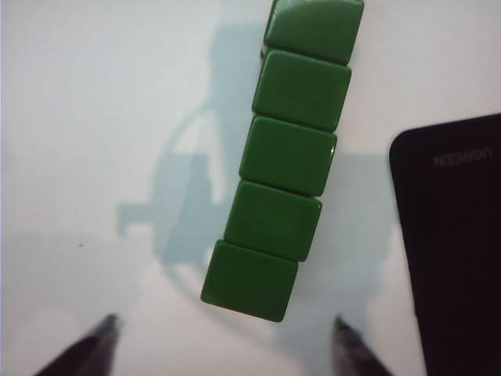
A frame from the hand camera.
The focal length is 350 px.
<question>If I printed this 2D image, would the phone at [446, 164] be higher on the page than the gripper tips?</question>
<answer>Yes.</answer>
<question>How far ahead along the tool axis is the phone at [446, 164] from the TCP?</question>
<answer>132 millimeters.</answer>
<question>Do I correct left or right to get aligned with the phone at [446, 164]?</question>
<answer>Right.</answer>
